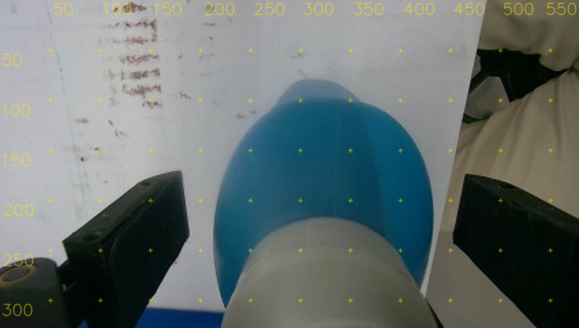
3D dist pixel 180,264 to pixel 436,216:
22.4 cm.
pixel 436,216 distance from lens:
24.7 cm.
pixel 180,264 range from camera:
26.2 cm.
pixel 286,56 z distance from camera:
21.8 cm.
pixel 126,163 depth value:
24.0 cm.
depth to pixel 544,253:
6.6 cm.
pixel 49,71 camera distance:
22.3 cm.
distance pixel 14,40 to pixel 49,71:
3.0 cm.
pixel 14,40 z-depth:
21.8 cm.
